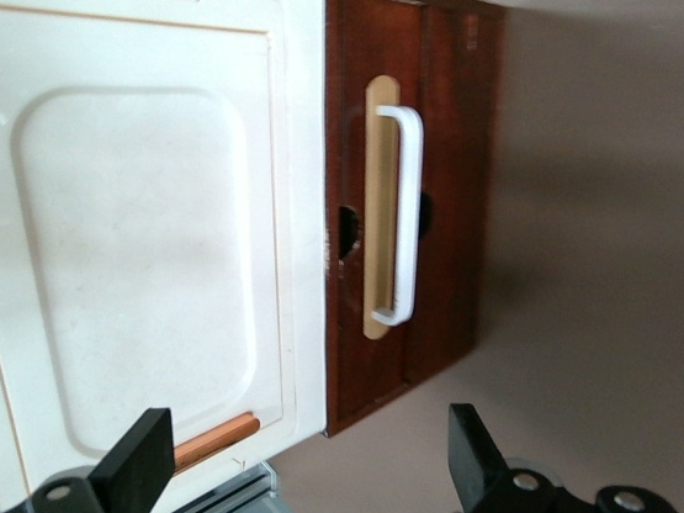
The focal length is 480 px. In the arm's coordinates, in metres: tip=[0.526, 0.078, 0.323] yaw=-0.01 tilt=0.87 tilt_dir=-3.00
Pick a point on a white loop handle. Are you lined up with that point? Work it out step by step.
White loop handle: at (403, 216)
Where the gripper would land if it went straight down: (642, 225)
Gap right in the picture ≈ -0.109 m
Gap up in the picture ≈ 0.013 m
Picture right, in the arm's axes = (cos(yaw), sin(yaw)) = (cos(-0.01), sin(-0.01)) = (1.000, -0.010)
Picture up, in the arm's axes = (-sin(yaw), cos(yaw)) = (0.010, 1.000)
Move = gap right × picture right + gap up × picture up = -0.109 × (1.000, -0.010) + 0.013 × (0.010, 1.000) = (-0.109, 0.014) m
New position = tip + move = (0.526, 0.078) + (-0.109, 0.014) = (0.417, 0.092) m
Distance to move = √((-0.109)² + 0.014²) = 0.110 m
Lined up (within 0.02 m)? 0.110 ≥ 0.02, so no
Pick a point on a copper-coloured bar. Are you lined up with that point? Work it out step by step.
Copper-coloured bar: at (217, 440)
Where the gripper would land if it went straight down: (642, 225)
Gap right in the picture ≈ -0.148 m
Gap up in the picture ≈ -0.127 m
Picture right, in the arm's axes = (cos(yaw), sin(yaw)) = (cos(-0.01), sin(-0.01)) = (1.000, -0.010)
Picture up, in the arm's axes = (-sin(yaw), cos(yaw)) = (0.010, 1.000)
Move = gap right × picture right + gap up × picture up = -0.148 × (1.000, -0.010) + (-0.127) × (0.010, 1.000) = (-0.149, -0.126) m
New position = tip + move = (0.526, 0.078) + (-0.149, -0.126) = (0.377, -0.048) m
Distance to move = √((-0.149)² + (-0.126)²) = 0.195 m
Lined up (within 0.02 m)? 0.195 ≥ 0.02, so no
